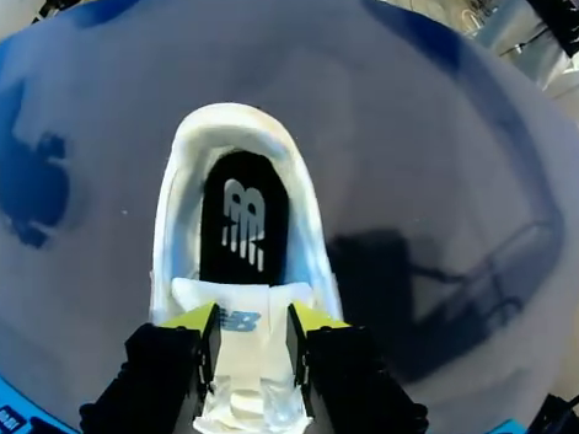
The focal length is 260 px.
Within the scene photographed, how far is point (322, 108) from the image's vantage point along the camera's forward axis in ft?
0.727

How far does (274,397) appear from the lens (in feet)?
0.380

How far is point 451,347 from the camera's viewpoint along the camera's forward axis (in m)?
0.229

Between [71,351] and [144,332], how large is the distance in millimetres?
246

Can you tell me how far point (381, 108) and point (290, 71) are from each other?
0.311 feet

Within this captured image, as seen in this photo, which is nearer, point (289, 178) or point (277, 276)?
point (289, 178)

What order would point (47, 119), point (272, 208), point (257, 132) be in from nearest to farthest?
point (257, 132), point (272, 208), point (47, 119)

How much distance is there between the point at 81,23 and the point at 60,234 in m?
0.296

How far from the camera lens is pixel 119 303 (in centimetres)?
19.7

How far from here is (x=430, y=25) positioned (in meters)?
0.243

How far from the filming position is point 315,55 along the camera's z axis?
22.3cm

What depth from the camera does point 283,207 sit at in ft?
0.549

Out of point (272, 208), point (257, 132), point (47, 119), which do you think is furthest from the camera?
point (47, 119)

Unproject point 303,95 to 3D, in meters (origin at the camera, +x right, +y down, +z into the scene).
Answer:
(0.015, -0.111, 0.220)

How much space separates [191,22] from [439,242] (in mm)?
349

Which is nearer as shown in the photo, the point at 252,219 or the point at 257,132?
the point at 257,132

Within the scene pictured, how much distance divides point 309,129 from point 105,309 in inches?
10.19

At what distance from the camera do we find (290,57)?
221mm

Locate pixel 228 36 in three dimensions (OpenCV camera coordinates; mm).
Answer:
(-58, -186, 215)

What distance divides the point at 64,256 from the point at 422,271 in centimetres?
36.0

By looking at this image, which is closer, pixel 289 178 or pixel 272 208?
pixel 289 178

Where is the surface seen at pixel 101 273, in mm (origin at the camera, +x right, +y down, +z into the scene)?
(-176, 57, 196)

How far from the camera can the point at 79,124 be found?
0.196m
